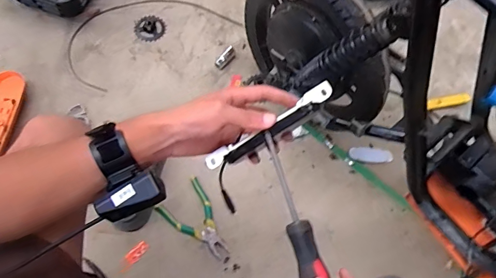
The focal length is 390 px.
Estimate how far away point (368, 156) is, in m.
0.972
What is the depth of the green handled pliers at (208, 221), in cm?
88.3
